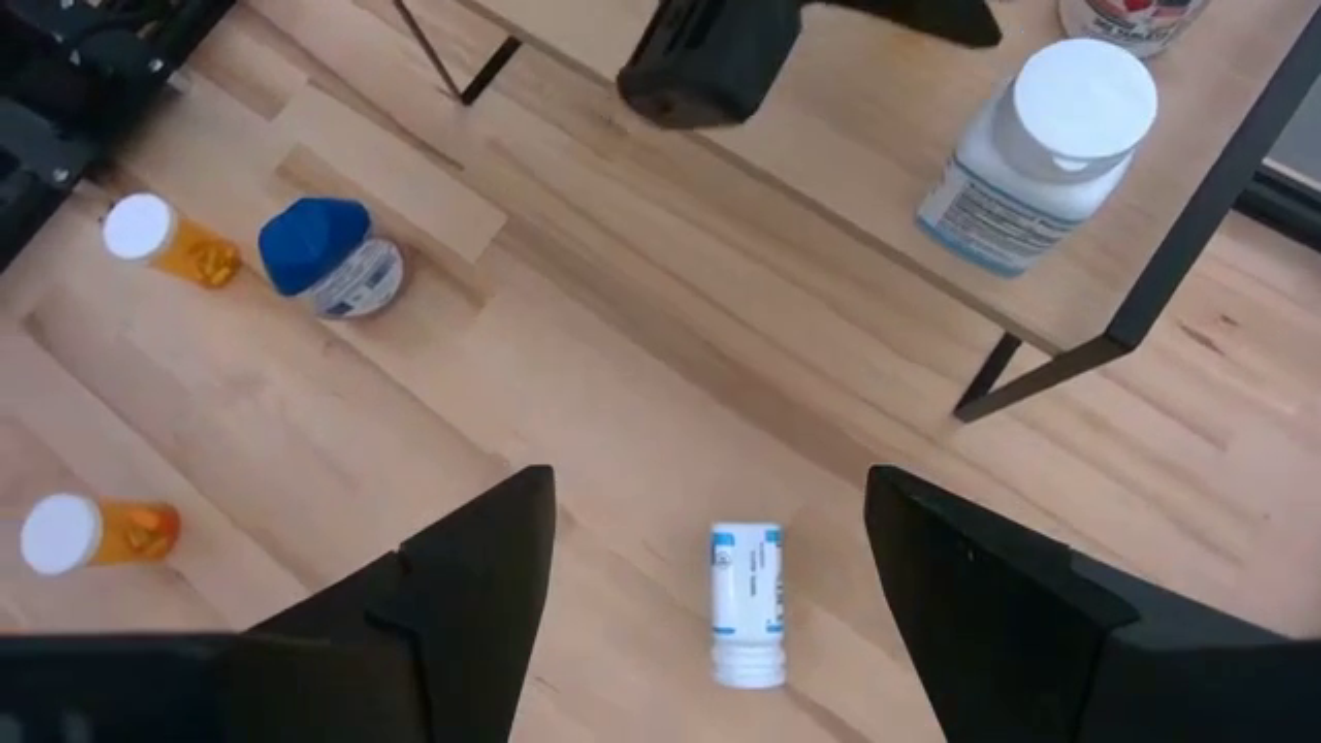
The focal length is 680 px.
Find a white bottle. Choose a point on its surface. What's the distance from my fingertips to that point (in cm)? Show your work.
Where the fingertips would meet: pixel (719, 492), depth ≈ 10.9 cm
White bottle: pixel (748, 603), depth ≈ 34.4 cm
Forward = object depth − fingertip depth = 34.4 − 10.9 = 23.5 cm
Right of the fingertips ≈ 3.8 cm
Down from the fingertips ≈ 9.7 cm
Straight-line distance = √(forward² + right² + down²) = √(23.5² + 3.8² + 9.7²) = 25.7 cm
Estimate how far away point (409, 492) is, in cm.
43.0
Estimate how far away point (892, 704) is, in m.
0.372
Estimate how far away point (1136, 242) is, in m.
0.263
